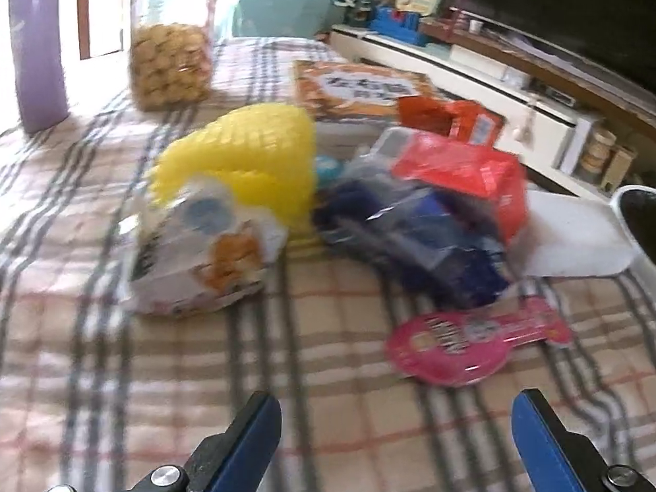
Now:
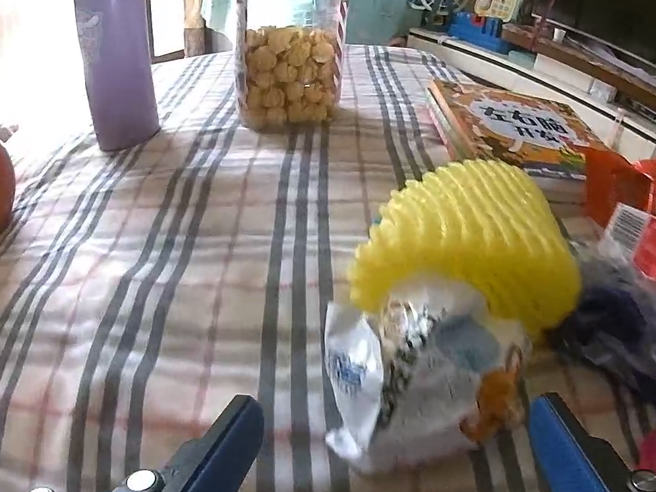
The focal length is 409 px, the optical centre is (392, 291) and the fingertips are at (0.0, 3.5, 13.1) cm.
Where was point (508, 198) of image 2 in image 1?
[265, 119]
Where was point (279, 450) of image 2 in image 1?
[92, 308]
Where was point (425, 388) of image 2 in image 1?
[169, 244]
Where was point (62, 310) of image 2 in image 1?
out of view
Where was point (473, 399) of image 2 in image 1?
[206, 255]
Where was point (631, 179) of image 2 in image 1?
[442, 118]
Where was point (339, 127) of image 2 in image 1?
[207, 104]
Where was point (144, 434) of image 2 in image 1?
[14, 304]
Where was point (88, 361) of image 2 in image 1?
out of view
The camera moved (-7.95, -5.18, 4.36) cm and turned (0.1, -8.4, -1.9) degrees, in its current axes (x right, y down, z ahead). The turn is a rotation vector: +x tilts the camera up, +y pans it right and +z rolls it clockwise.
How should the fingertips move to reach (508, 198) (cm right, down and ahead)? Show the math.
Same point in image 1: (265, 119)
Lens distortion: too large to triangulate
Depth ≈ 15.4 cm
Right of the camera ≈ 4.6 cm
Down from the camera ≈ -3.7 cm
Offset = (right, down, depth) − fingertips = (4.6, -3.7, 15.4) − (0.0, 3.5, 13.1) = (4.6, -7.2, 2.3) cm
If I closed now, would that point be between the fingertips? no
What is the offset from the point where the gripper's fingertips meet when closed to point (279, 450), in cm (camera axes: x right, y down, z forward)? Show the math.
Same point in image 1: (92, 308)
Lens distortion: large, but it has little effect on this depth
Corrected for the turn = (92, 308) rotated by (-0.1, 8.4, 1.9) degrees = (175, 299)
Disparity in y = 299 − 450 = -151 px
Pixels from centre = 299 − 291 = 8 px
Depth = (focal length × move down − pixels from centre × move ahead) / disparity = (409 × (-5.18) − 8 × 4.36) / (-151) = (-2118.62 − 34.88) / (-151) = -2153.5 / (-151) = 14.3 cm
Right of the camera ≈ -4.3 cm
Down from the camera ≈ 6.0 cm
Offset = (right, down, depth) − fingertips = (-4.3, 6.0, 14.3) − (0.0, 3.5, 13.1) = (-4.3, 2.5, 1.2) cm
If I closed now, would that point be between the fingertips? no
